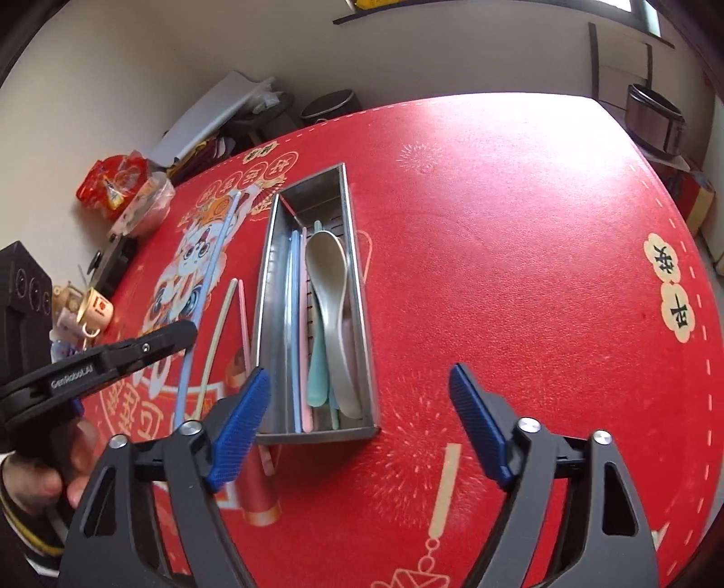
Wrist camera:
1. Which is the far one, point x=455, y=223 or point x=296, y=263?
Point x=296, y=263.
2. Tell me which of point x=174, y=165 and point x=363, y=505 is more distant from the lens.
Point x=174, y=165.
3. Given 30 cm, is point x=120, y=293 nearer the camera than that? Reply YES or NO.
NO.
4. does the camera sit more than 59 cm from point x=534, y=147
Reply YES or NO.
NO.
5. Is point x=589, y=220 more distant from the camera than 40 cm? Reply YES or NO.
NO.
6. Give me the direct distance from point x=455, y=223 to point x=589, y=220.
14.1 cm.
